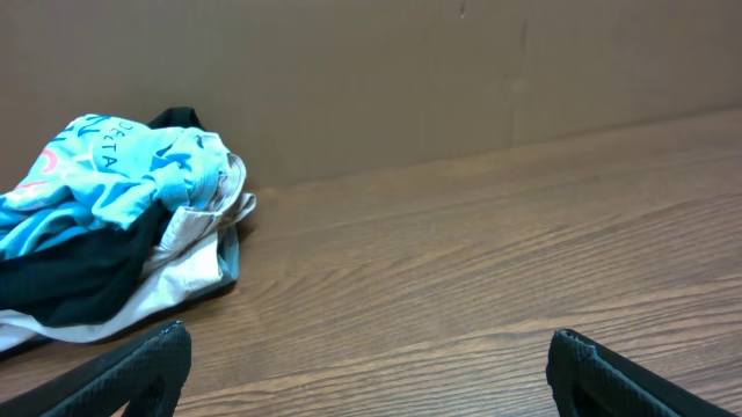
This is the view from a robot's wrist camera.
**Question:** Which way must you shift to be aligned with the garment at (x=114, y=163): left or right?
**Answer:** left

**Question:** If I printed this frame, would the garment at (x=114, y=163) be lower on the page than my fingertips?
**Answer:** no

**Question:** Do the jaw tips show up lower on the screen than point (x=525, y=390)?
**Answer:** no

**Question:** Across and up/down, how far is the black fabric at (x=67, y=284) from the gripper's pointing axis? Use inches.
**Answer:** 9.8 in to the left; 4.6 in down

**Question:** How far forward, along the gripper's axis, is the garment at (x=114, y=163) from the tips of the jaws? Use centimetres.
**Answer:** roughly 30.7 cm

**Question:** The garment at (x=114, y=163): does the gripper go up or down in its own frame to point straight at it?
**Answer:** down

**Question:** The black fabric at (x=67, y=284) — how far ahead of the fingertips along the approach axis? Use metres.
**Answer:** roughly 0.175 m

